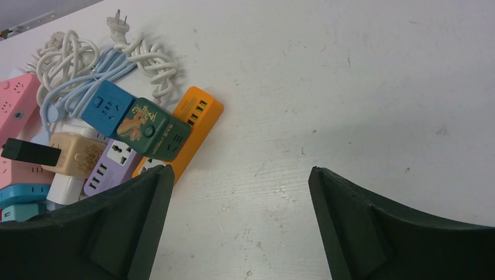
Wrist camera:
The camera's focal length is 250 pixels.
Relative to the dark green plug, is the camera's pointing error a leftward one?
no
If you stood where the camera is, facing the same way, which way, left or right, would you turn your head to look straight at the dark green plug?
left
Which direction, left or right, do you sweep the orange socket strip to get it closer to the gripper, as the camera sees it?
right
